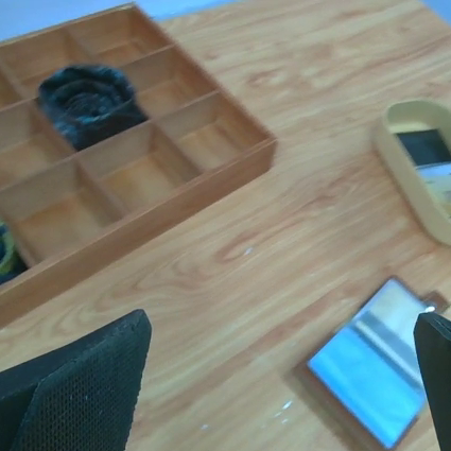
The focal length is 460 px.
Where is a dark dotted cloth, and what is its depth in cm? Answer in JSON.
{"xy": [86, 94], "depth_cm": 45.4}
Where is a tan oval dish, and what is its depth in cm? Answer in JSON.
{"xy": [412, 116], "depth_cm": 57.4}
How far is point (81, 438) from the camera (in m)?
0.10
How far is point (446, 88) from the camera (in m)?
0.64
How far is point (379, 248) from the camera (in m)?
0.48
